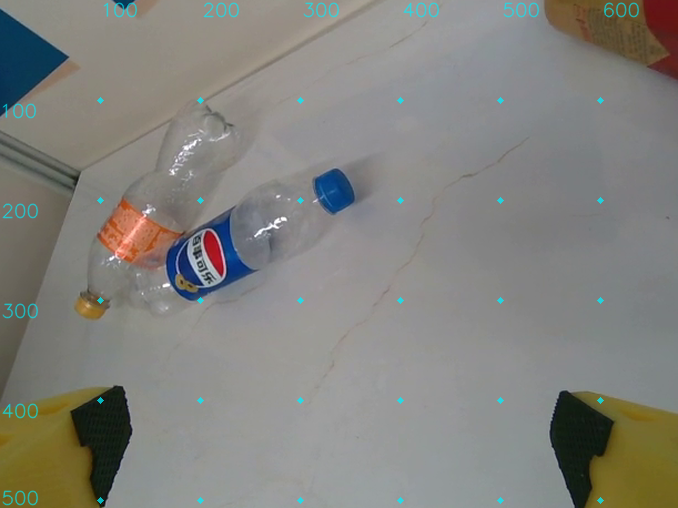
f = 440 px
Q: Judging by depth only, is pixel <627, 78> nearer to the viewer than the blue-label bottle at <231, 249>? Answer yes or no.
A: Yes.
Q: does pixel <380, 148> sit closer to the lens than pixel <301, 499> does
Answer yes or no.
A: No.
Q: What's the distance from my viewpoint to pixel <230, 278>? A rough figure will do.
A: The distance from the camera to pixel <230, 278> comes out to 14 in.
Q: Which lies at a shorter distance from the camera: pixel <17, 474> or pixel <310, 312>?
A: For pixel <17, 474> versus pixel <310, 312>, closer to the camera is pixel <17, 474>.
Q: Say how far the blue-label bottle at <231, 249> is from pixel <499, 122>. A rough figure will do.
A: The straight-line distance between the blue-label bottle at <231, 249> and pixel <499, 122> is 9 in.
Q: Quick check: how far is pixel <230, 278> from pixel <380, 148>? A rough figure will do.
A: From pixel <230, 278> to pixel <380, 148> it is 6 in.
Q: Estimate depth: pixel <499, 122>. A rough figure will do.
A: The estimated depth of pixel <499, 122> from the camera is 12 in.
